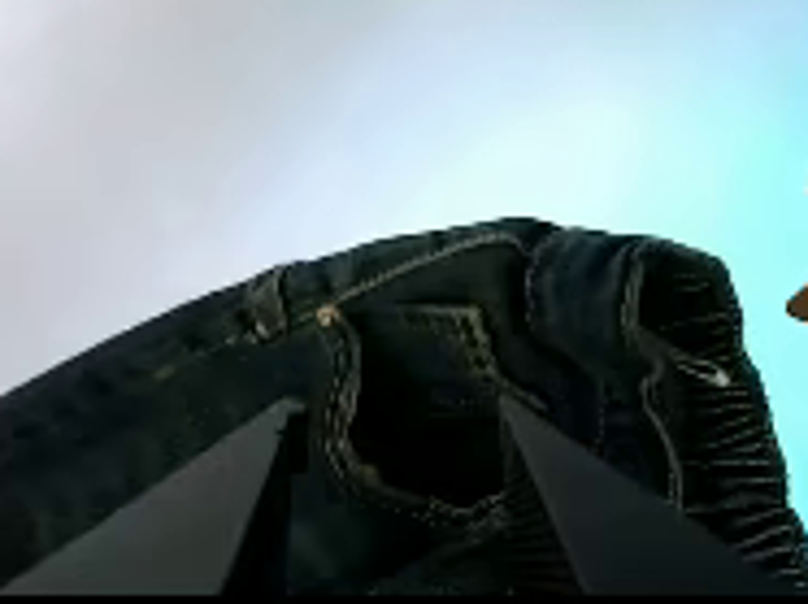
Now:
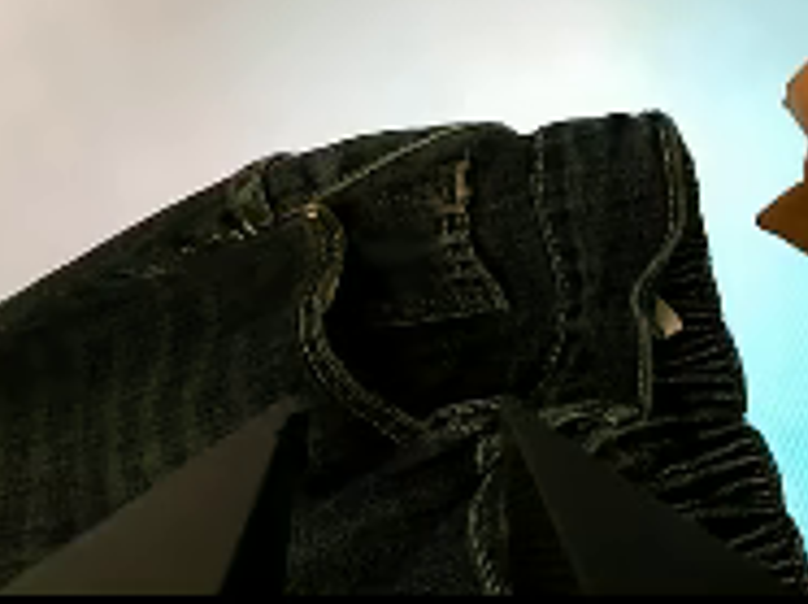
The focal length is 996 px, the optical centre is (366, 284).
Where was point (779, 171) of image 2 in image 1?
out of view
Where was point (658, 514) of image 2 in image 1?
on the gripper
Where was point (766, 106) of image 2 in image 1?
[792, 194]
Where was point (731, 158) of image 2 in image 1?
[760, 245]
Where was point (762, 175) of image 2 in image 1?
[791, 261]
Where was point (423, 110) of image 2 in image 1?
[457, 203]
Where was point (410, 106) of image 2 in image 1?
[444, 199]
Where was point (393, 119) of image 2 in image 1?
[428, 211]
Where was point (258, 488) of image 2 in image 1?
on the gripper
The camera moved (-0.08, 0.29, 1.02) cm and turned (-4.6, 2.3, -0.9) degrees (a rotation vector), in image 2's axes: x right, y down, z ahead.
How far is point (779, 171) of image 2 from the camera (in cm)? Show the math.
Same point in image 1: out of view, so can't triangulate
Depth ≈ 31.5 cm
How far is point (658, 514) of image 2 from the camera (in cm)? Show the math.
Same point in image 1: it moves with the camera, so can't triangulate
Depth ≈ 14.0 cm
